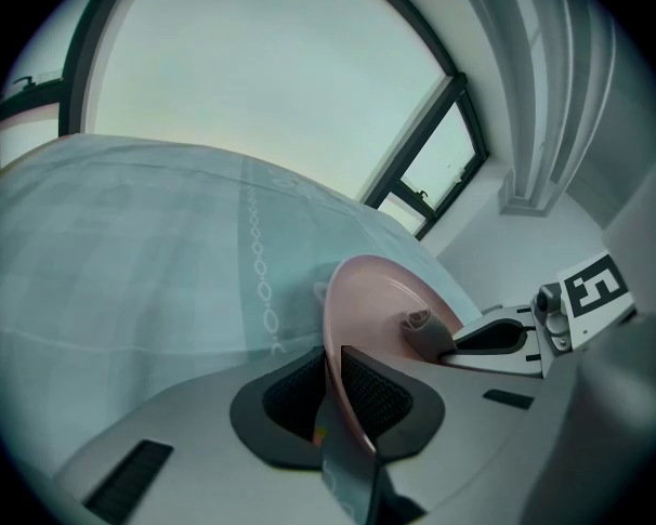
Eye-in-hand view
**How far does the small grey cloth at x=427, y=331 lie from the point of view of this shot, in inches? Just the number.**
5.6

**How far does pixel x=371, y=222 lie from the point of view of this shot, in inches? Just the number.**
18.6

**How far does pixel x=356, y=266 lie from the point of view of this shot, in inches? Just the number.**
7.0

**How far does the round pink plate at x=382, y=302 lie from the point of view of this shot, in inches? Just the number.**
7.1

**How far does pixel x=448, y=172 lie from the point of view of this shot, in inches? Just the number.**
42.6

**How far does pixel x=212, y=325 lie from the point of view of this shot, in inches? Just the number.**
3.6

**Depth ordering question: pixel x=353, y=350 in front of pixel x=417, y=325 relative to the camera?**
Yes.

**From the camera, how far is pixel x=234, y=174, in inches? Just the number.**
10.4

